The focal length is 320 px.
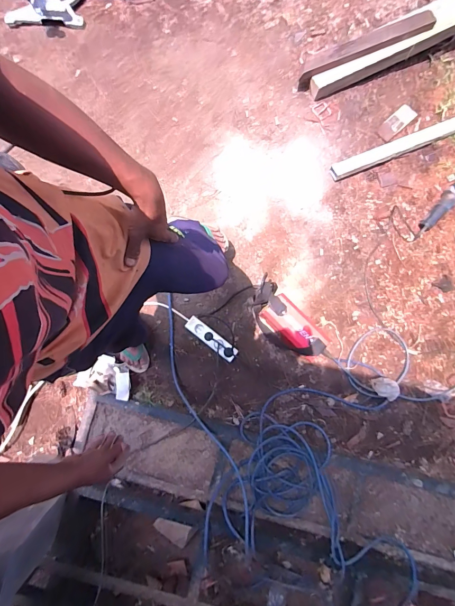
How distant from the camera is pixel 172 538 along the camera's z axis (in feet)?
4.026

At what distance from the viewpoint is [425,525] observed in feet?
4.337

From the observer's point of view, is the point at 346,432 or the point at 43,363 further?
the point at 346,432

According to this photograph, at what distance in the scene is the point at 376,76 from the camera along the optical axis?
1.387m

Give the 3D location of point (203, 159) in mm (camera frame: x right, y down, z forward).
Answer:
(-105, -631, 1365)

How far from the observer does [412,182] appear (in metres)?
1.413

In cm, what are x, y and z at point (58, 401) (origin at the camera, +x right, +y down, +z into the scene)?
(-68.1, 38.9, 129.9)

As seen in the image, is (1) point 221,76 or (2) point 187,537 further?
(1) point 221,76

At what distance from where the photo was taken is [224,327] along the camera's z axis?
137.1 centimetres

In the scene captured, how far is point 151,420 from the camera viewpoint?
51.19 inches

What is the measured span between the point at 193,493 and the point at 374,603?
0.734 metres

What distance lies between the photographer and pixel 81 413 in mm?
1286

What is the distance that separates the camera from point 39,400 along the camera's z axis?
1.293 m

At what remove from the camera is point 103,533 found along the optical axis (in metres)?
1.242

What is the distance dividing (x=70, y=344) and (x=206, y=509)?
0.990 metres

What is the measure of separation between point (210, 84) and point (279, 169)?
492 millimetres

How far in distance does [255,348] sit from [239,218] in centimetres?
55.8

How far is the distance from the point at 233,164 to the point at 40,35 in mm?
1033

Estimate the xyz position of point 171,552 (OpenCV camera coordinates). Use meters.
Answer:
(-0.211, 0.908, 1.244)

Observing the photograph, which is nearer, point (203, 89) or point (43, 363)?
point (43, 363)

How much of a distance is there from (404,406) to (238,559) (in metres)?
0.873

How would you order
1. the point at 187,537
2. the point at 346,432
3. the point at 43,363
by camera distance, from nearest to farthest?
1. the point at 43,363
2. the point at 187,537
3. the point at 346,432

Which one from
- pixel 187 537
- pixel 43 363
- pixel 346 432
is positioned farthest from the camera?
pixel 346 432
